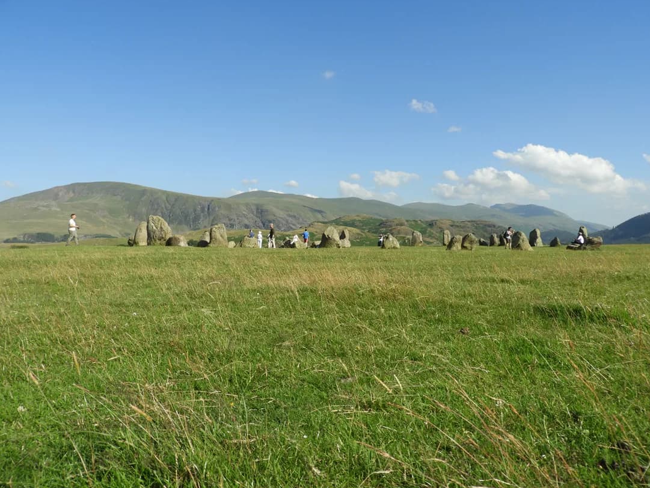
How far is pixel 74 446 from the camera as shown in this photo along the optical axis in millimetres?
3620

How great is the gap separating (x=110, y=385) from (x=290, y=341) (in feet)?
9.95

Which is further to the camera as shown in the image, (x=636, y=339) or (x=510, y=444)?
(x=636, y=339)

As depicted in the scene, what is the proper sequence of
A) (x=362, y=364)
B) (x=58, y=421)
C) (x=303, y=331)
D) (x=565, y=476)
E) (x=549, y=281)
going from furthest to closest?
(x=549, y=281), (x=303, y=331), (x=362, y=364), (x=58, y=421), (x=565, y=476)

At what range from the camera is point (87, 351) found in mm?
7023

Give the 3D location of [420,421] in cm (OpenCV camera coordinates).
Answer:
(105, 195, 452)

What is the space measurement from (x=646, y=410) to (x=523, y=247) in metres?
36.7

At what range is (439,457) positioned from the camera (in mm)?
3804

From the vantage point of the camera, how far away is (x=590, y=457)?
373cm

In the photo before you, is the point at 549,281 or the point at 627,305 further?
the point at 549,281

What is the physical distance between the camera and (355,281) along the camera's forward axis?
12.8m

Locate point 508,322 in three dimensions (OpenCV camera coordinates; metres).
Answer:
(3.78, 1.61, 8.45)

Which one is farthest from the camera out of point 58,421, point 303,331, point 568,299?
point 568,299

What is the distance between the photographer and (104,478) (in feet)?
11.9

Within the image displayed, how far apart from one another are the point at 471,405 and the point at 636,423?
63.0 inches

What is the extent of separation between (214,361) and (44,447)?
2.64 metres

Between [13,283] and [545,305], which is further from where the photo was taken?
[13,283]

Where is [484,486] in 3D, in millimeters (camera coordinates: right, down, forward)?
(1185, 1803, 3066)

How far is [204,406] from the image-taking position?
4.65 m

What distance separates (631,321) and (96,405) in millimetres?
9249

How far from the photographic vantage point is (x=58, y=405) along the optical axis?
16.8ft

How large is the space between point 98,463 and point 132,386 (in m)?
1.60

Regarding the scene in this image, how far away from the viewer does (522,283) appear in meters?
13.7
